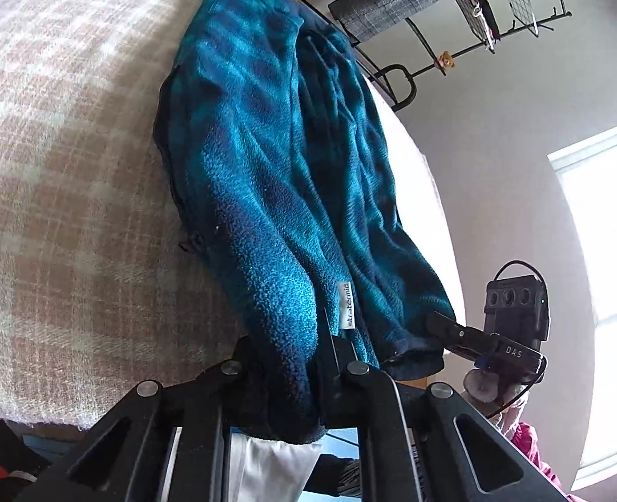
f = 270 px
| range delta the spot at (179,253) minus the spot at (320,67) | -124 mm |
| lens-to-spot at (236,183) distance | 113 mm |
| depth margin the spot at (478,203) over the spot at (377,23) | 424 mm |
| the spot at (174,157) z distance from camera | 128 mm |
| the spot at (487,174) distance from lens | 1107 mm |
